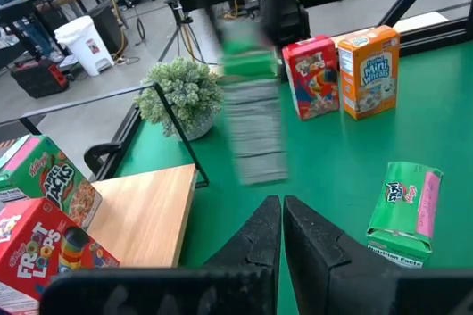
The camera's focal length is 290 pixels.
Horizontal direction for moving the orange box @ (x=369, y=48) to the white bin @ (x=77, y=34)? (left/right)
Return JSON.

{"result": "left"}

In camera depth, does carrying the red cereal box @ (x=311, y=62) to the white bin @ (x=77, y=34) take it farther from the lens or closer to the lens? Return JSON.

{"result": "farther"}

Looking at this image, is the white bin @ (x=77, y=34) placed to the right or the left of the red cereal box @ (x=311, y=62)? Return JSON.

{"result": "left"}

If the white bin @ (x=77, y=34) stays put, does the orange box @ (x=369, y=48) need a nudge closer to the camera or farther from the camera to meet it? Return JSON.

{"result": "farther"}

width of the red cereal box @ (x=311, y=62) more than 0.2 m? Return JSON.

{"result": false}

